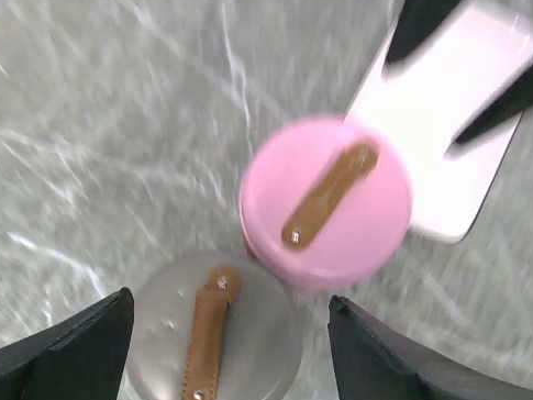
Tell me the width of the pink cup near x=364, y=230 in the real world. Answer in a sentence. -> I'd estimate 10.2 centimetres.
